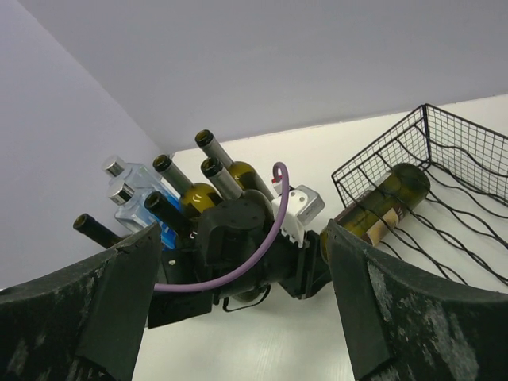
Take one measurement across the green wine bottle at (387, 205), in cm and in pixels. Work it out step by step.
True span ~ 7.1 cm
Opposite edges: (369, 187), (401, 219)
Span in pixels = sqrt((401 - 369)**2 + (219 - 187)**2) = 45 px
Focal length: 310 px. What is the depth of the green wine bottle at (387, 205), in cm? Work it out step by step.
Distance = focal length * true span / span in pixels = 310 * 7.1 / 45 = 48.9 cm
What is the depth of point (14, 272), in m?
0.697
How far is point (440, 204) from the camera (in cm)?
54.5
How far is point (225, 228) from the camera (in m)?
0.329
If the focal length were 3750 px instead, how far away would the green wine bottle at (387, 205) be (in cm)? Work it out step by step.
Distance = focal length * true span / span in pixels = 3750 * 7.1 / 45 = 591.7 cm
